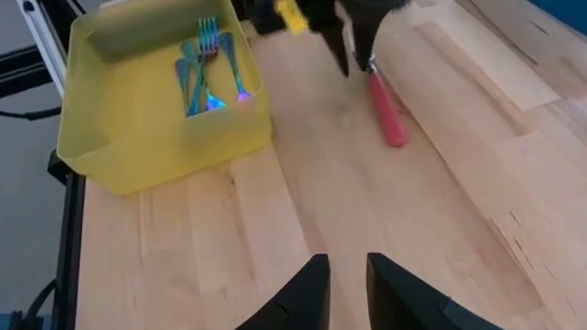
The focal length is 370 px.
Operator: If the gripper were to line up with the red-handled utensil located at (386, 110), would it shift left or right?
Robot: Right
